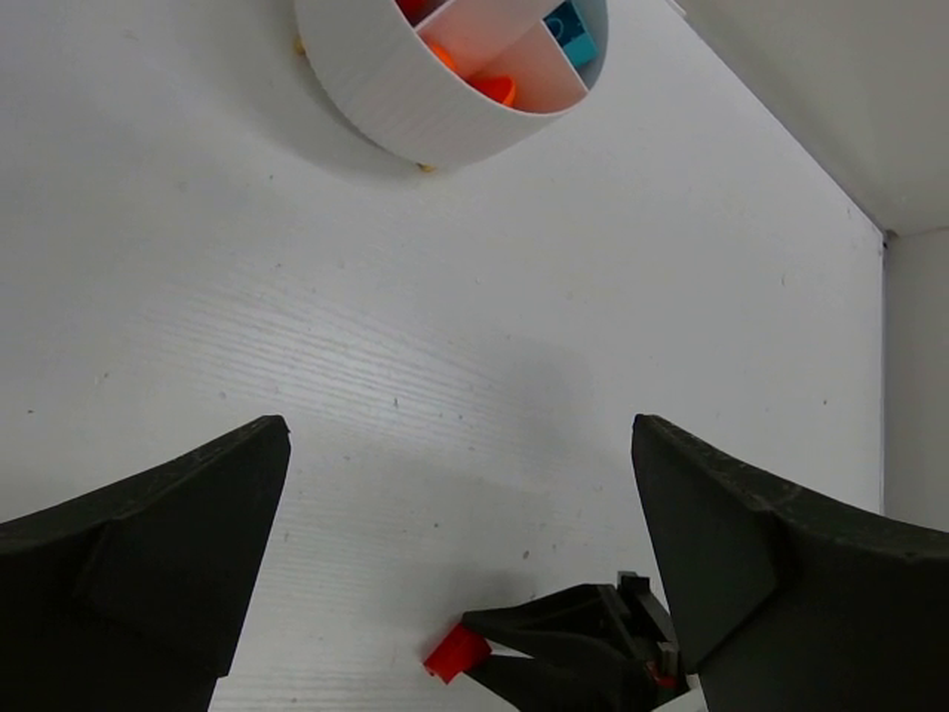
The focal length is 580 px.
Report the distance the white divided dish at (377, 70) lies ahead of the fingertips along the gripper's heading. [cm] That'd be 18.1 cm.
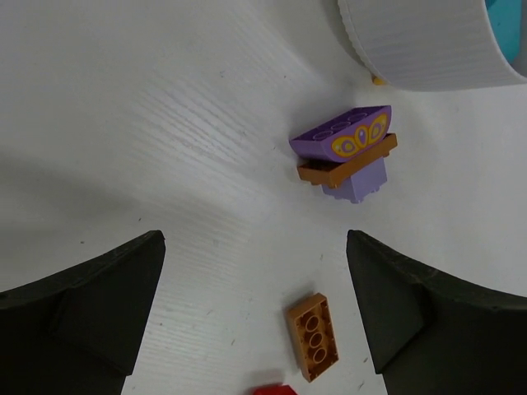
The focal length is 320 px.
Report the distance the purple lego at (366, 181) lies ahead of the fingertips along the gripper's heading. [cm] That'd be 6.1 cm.
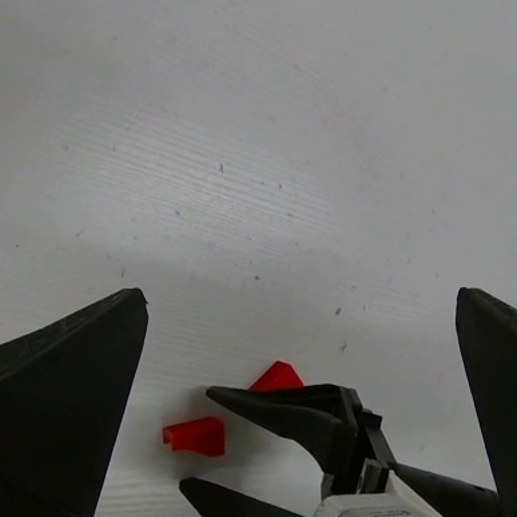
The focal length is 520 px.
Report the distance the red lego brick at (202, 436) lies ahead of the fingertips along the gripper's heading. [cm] That'd be 2.2 cm.
